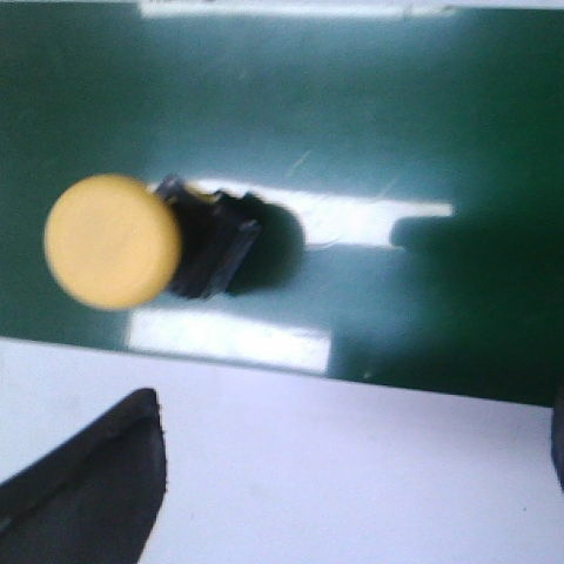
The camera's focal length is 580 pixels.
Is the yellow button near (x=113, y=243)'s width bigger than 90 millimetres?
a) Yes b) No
b
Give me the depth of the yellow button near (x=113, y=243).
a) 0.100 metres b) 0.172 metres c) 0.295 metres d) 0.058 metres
b
